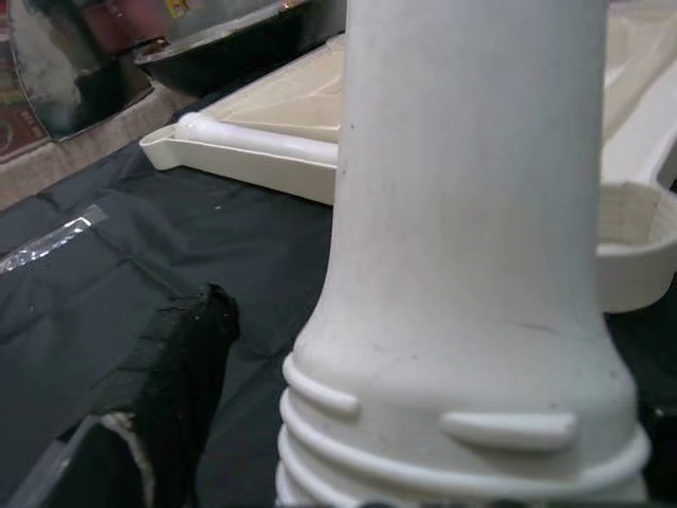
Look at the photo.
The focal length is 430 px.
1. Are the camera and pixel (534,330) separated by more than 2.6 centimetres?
yes
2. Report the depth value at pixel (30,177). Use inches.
32.6 inches
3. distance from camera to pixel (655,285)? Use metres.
0.176 metres
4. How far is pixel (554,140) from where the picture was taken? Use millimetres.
69 millimetres
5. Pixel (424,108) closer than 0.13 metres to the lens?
yes
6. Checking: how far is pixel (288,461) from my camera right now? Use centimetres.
6.6 centimetres
